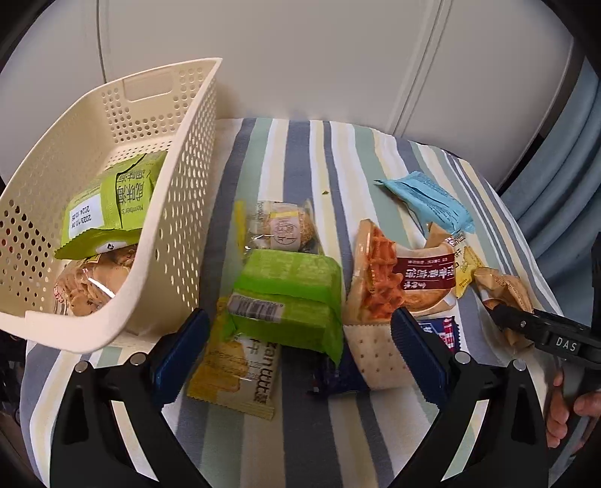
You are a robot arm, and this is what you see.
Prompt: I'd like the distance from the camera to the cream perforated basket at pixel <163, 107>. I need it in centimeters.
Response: around 22.1 cm

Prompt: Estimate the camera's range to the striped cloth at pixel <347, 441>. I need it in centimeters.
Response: around 9.8 cm

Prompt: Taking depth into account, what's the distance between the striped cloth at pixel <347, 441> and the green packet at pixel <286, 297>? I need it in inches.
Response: around 3.8 in

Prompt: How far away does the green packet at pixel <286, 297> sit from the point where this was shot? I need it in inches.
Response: around 5.0 in

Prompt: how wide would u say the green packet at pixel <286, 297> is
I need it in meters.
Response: around 0.064 m

